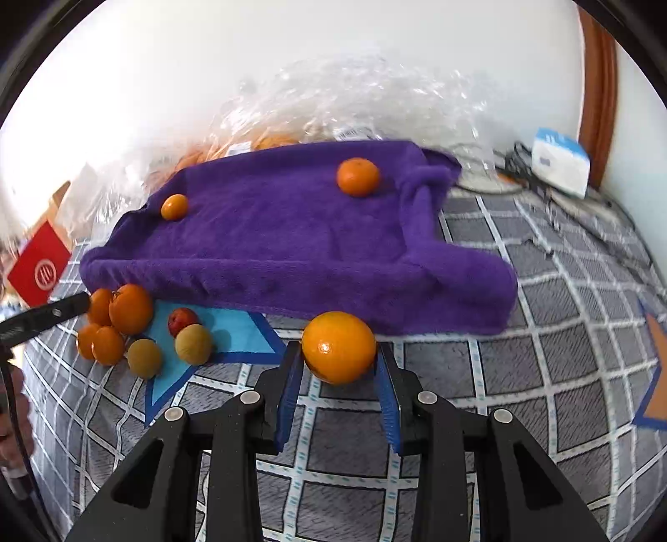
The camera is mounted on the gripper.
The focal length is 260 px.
[request] Estimate, in the real 3D scene, the distance from the single orange seen at <339, 346> to the red fruit seen at <182, 319>. Give it in centimetres. Round it.
[reply] 11
[request] How far away from the viewer does the single orange seen at <339, 346> sit (centimetres)? Round it.
[reply] 10
[request] Is the red fruit seen at <182, 319> more distant from the camera than 30 cm?
[reply] No.
[request] From where this photo was taken, how far away is the towel seen at <291, 249> (centimetres)? Round it.
[reply] 19
